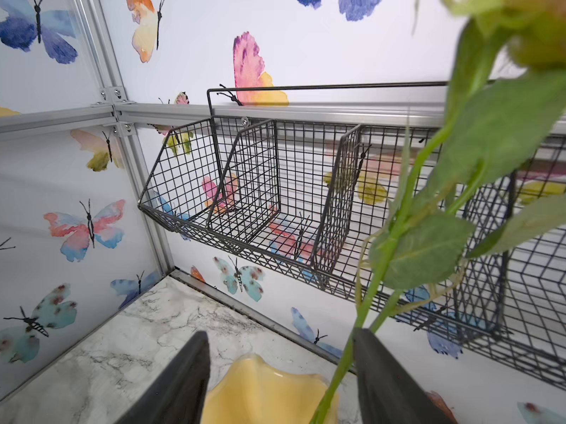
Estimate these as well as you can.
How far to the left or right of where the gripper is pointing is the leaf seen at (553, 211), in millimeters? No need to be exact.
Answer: right 121 millimeters
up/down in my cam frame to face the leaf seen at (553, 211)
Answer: up
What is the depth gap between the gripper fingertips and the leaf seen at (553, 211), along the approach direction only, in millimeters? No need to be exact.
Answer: 31 millimeters
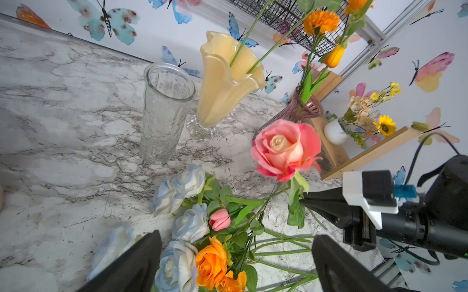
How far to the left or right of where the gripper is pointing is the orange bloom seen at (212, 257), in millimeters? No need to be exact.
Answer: left 38 millimeters
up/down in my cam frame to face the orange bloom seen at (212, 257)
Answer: down
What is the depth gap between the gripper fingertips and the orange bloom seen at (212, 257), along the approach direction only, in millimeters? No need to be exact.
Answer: 98 millimeters
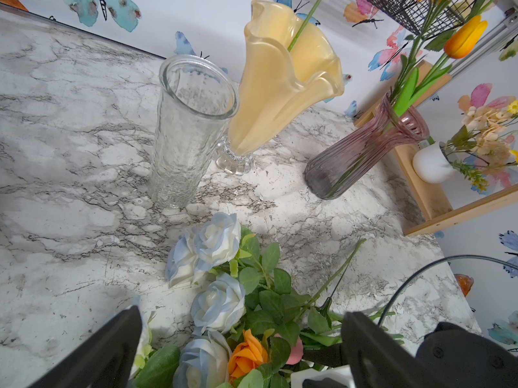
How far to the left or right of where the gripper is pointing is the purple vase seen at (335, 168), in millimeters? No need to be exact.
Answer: right 187 millimeters
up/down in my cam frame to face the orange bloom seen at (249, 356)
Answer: down
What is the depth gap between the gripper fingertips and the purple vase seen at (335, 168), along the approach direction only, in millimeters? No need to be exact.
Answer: 343 millimeters
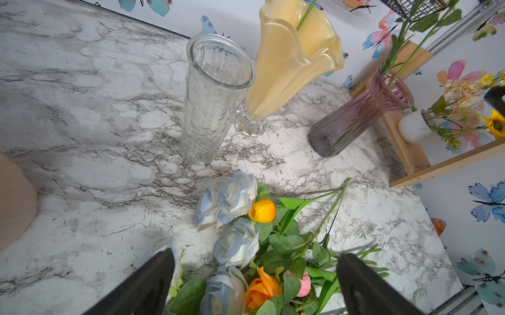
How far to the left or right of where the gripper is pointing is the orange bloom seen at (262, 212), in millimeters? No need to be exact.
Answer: right 10 millimeters
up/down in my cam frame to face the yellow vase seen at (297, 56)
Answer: up
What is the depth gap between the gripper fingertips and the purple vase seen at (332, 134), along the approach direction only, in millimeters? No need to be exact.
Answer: 342 millimeters
